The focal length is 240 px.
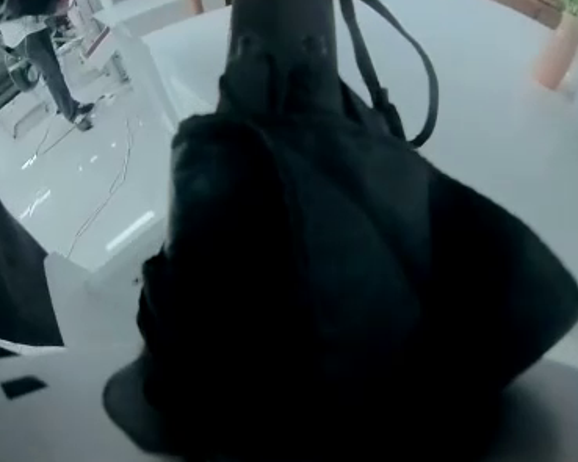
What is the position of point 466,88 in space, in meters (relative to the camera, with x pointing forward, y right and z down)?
(0.220, 0.223, -0.173)

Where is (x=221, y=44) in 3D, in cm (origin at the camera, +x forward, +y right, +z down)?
(32.3, -11.9, -31.5)

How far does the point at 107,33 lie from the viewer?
93.6cm

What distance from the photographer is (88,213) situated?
97.6 cm

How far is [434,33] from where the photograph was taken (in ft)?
0.94

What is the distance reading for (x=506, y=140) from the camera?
188 millimetres

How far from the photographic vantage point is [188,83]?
329 millimetres

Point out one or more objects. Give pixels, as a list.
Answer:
- umbrella [321, 276]

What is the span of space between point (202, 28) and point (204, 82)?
147 mm

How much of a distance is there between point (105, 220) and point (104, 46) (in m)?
1.11

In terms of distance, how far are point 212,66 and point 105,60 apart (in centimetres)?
150.0

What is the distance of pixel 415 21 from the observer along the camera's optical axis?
307mm

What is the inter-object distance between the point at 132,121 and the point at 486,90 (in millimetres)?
1681

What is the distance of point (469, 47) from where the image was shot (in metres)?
0.27

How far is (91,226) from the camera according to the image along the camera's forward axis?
0.94m

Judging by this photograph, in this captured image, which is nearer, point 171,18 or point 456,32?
point 456,32
